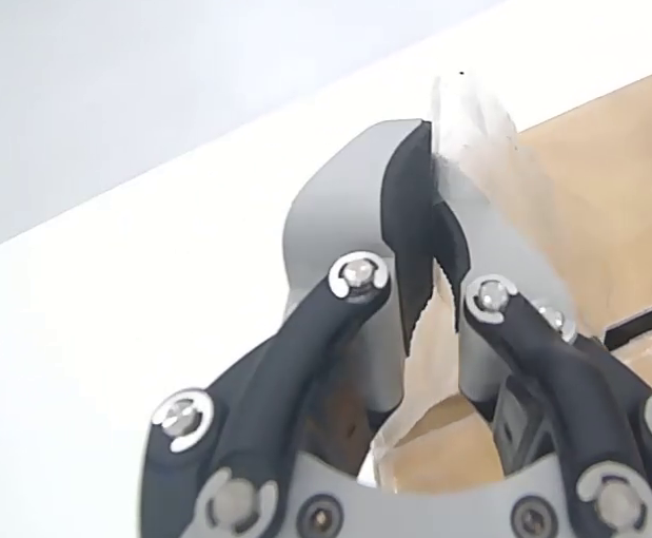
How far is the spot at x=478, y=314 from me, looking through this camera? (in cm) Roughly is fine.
It's about 9 centimetres away.
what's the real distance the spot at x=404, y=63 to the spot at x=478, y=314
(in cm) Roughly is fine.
approx 47 centimetres
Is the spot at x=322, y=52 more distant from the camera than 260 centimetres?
no
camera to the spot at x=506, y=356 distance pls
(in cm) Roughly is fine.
Its depth is about 8 centimetres.
